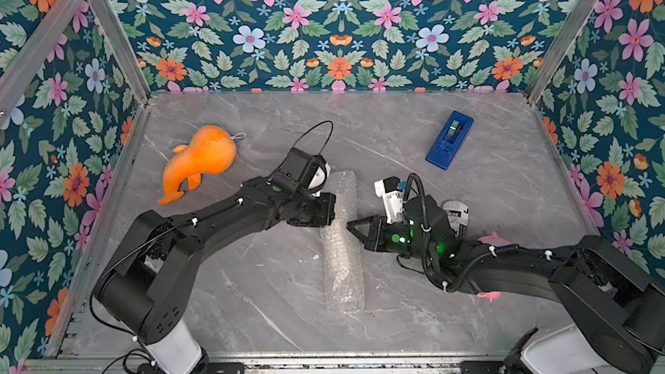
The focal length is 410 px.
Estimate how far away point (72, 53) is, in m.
0.936
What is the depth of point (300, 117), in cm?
117.9
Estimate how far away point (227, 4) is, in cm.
103.2
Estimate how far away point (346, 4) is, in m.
1.047
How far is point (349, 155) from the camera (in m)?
1.103
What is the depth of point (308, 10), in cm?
105.0
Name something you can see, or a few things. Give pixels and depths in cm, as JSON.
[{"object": "orange plush toy", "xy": [211, 150], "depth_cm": 99.9}, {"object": "blue tape dispenser box", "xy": [441, 154], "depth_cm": 102.5}]
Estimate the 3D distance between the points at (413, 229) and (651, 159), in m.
0.562
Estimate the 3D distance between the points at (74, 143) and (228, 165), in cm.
35.3
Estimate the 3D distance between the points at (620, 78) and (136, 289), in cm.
104.6
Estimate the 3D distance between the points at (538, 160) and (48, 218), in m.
1.175
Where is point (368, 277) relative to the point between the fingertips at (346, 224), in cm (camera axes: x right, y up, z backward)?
4.7, -11.9, -2.2
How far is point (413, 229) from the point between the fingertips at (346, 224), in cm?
19.3
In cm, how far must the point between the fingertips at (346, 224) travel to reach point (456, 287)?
26.1
